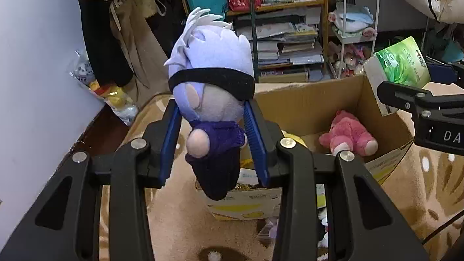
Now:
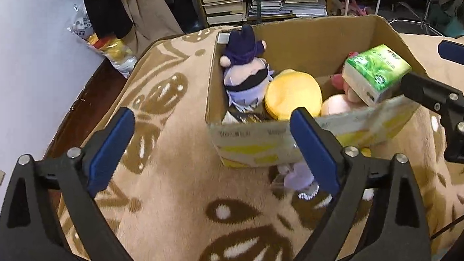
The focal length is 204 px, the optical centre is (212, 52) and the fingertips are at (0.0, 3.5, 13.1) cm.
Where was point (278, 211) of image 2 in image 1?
[265, 257]
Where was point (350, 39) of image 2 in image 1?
[337, 100]
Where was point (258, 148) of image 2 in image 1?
[244, 207]
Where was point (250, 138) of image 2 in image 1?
[235, 200]
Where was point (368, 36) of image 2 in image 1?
[356, 96]
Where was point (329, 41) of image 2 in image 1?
[317, 105]
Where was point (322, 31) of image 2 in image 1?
[311, 95]
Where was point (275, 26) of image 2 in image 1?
[265, 95]
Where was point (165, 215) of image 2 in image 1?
[162, 257]
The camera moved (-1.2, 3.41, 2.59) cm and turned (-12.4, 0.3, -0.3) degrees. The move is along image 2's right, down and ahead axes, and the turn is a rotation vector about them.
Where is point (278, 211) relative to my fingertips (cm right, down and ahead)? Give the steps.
Match in image 1: (265, 257)
Lens distortion: too large to triangulate
Depth ≈ 16.7 cm
Right of the camera ≈ 7.4 cm
Down from the camera ≈ 17.7 cm
Offset = (right, down, depth) − fingertips = (7.4, 17.7, 16.7) − (0.0, 3.5, 13.1) = (7.4, 14.2, 3.6) cm
Would the fingertips close on that exact spot? no
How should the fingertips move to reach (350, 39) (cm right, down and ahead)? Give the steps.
Match in image 1: (337, 100)
Lens distortion: too large to triangulate
Depth ≈ 24.5 cm
Right of the camera ≈ 19.9 cm
Down from the camera ≈ -1.9 cm
Offset = (right, down, depth) − fingertips = (19.9, -1.9, 24.5) − (0.0, 3.5, 13.1) = (19.9, -5.4, 11.4) cm
Would the fingertips close on that exact spot? no
